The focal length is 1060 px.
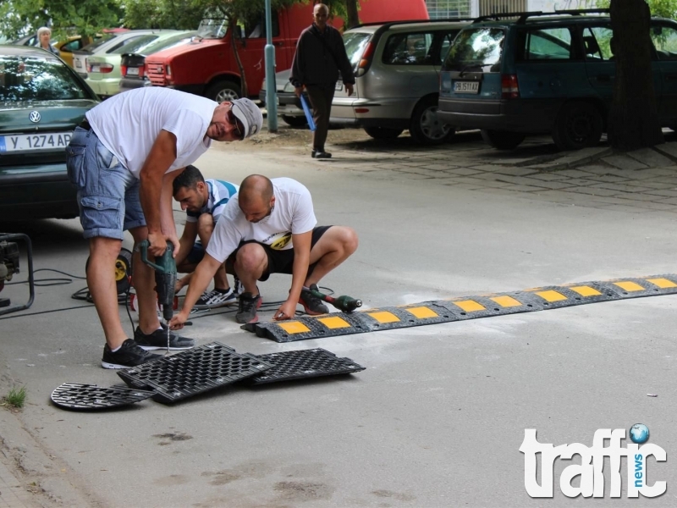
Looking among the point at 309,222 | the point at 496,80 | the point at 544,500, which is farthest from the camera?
the point at 496,80

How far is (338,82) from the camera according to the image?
52.0 ft

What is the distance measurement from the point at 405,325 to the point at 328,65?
339 inches

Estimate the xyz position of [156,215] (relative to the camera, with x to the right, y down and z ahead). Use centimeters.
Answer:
(-94, -20, 547)

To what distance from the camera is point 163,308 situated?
229 inches

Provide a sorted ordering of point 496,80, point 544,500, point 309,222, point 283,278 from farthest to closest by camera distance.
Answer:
point 496,80 → point 283,278 → point 309,222 → point 544,500

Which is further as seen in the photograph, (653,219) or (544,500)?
(653,219)

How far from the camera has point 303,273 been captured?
6359 mm

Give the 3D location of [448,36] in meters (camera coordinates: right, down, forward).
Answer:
(1.69, -3.32, 16.20)

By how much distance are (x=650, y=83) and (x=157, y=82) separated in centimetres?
990

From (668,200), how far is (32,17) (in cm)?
1953

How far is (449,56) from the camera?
574 inches

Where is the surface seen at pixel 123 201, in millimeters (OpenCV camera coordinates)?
(-1138, -275, 5598)

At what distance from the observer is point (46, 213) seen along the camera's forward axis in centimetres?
838

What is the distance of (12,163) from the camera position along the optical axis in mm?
8180

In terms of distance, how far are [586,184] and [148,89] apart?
7428 millimetres

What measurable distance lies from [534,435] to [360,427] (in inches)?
29.7

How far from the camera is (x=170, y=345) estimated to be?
5.96m

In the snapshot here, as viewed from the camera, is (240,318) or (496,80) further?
(496,80)

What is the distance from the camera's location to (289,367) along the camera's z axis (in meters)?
5.39

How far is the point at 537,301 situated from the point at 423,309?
755 mm

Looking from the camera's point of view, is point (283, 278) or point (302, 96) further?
point (302, 96)

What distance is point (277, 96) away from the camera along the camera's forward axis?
58.2 ft
